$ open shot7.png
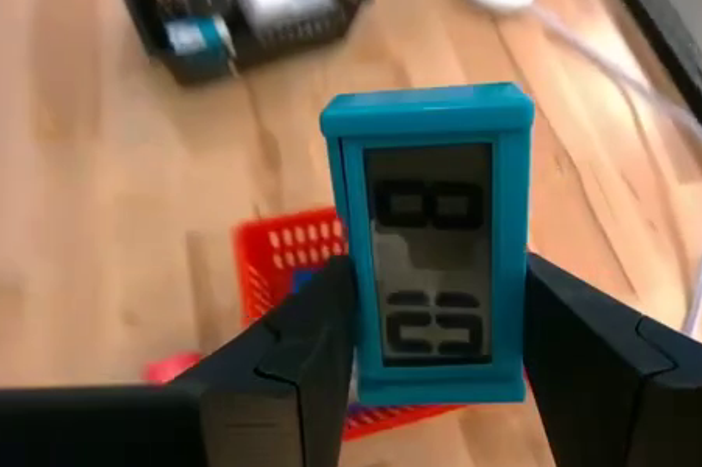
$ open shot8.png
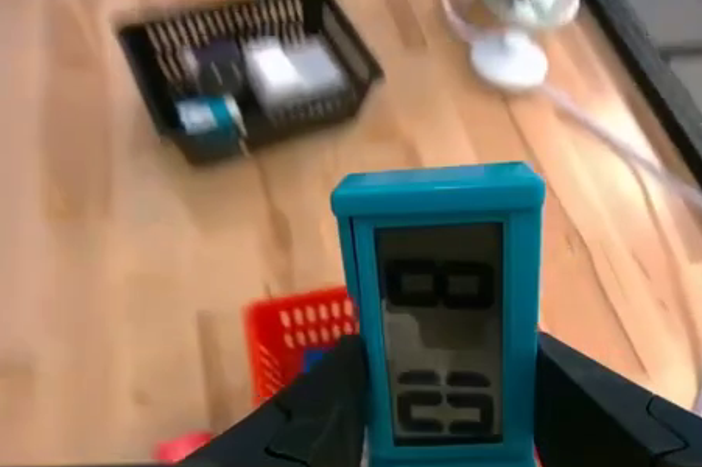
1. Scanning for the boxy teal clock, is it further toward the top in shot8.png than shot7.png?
no
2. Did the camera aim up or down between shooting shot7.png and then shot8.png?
up
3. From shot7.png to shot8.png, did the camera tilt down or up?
up
